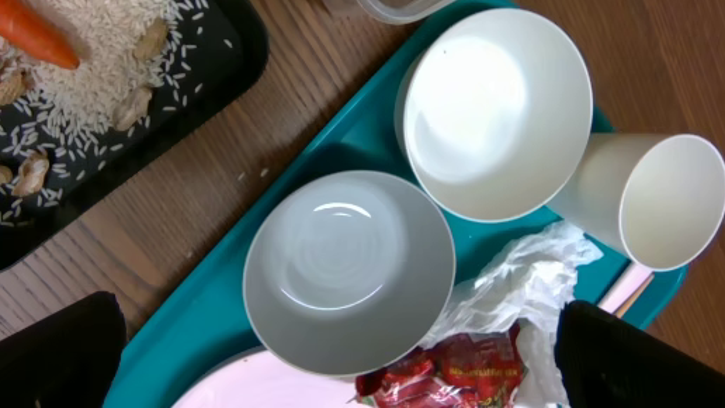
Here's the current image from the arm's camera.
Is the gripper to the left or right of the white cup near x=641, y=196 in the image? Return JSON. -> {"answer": "left"}
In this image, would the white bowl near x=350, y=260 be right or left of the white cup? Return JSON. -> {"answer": "left"}
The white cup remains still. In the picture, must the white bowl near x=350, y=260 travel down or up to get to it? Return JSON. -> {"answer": "up"}
